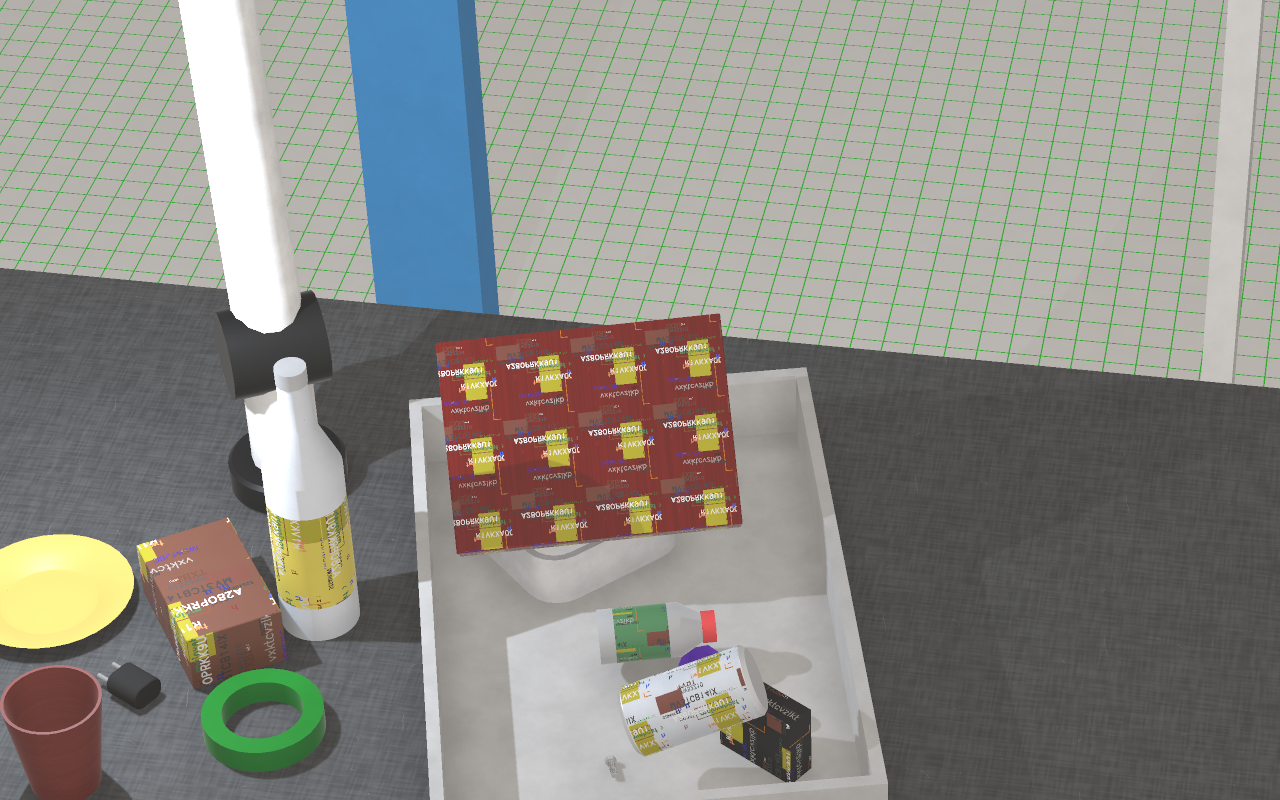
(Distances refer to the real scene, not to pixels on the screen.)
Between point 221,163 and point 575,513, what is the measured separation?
1.542 ft

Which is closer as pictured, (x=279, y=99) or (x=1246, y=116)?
(x=1246, y=116)

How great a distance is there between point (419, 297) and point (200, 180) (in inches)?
23.97

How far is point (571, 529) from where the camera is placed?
11.154 ft

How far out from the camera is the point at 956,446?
3629 mm

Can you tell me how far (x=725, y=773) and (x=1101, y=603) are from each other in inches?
16.70

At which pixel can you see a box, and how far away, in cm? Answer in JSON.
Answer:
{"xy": [212, 603], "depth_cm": 339.1}

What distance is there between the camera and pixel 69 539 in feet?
11.62

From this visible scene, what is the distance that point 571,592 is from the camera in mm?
3457

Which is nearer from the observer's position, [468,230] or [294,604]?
[294,604]

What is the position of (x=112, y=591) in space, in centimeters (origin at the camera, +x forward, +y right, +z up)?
(348.8, -51.1, -18.5)

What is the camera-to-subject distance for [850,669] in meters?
3.28

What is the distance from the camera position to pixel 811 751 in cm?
328.7

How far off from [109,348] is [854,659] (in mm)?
973

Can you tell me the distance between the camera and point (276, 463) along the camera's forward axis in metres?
3.32

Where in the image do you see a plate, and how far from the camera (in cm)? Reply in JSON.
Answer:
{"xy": [60, 589], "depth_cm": 350.4}

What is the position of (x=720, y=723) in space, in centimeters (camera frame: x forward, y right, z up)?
(319.5, 7.1, -28.7)

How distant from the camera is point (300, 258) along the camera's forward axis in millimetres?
5459

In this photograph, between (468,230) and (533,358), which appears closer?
(533,358)
